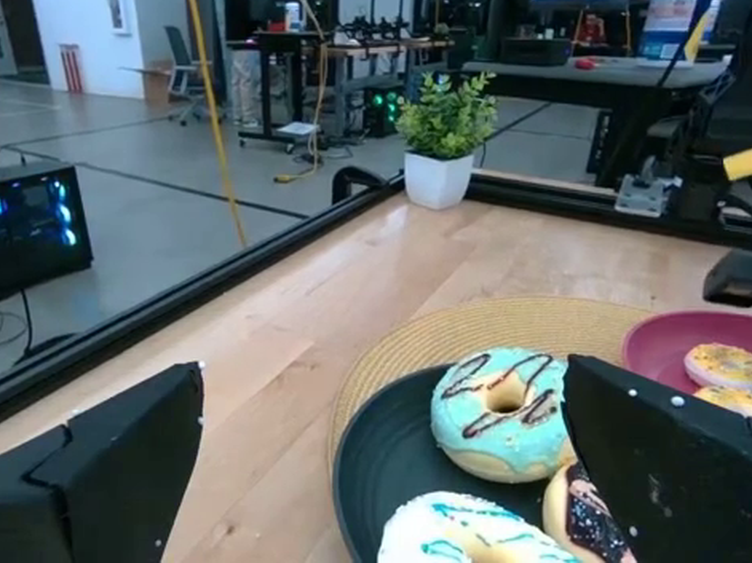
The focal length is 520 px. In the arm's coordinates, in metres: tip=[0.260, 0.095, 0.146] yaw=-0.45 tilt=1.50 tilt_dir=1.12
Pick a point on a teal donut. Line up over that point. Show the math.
Teal donut: at (503, 412)
Going straight down, the gripper lands: below the image
Offset right in the image ≈ 0.088 m
Offset up in the image ≈ 0.137 m
Image right, in the arm's axes = (cos(yaw), sin(yaw)) = (cos(-0.45), sin(-0.45)) = (0.900, -0.435)
Image up, in the arm's axes = (-sin(yaw), cos(yaw)) = (0.435, 0.900)
Move = offset right × image right + offset up × image up = 0.088 × (0.900, -0.435) + 0.137 × (0.435, 0.900) = (0.139, 0.085) m
Target = tip + move = (0.260, 0.095) + (0.139, 0.085) = (0.399, 0.180) m
Distance to move = √(0.139² + 0.085²) = 0.163 m
Lined up to begin with (within 0.02 m)? 0.163 ≥ 0.02, so no
